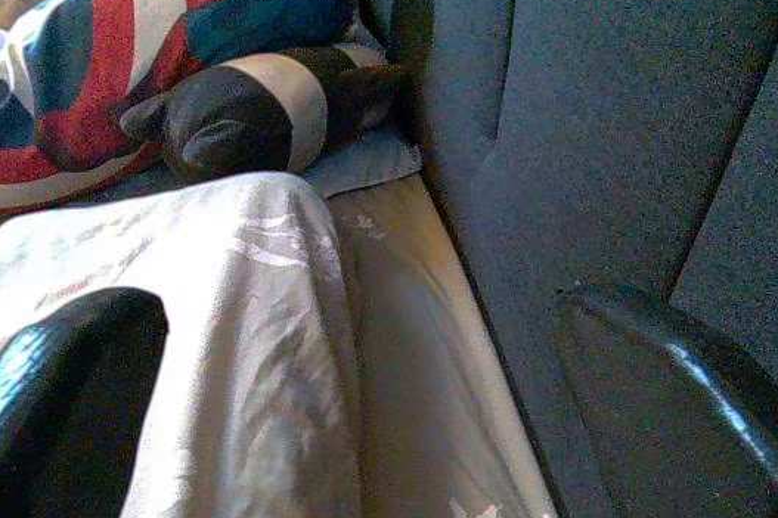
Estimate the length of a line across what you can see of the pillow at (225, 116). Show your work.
Actual size ~ 32.2 cm
Opposite edges: (122, 127), (392, 101)
Size in the image = sqrt((392 - 122)**2 + (127 - 101)**2) = 271 px
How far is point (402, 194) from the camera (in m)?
0.748
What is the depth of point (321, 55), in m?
0.680
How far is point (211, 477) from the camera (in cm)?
30.2
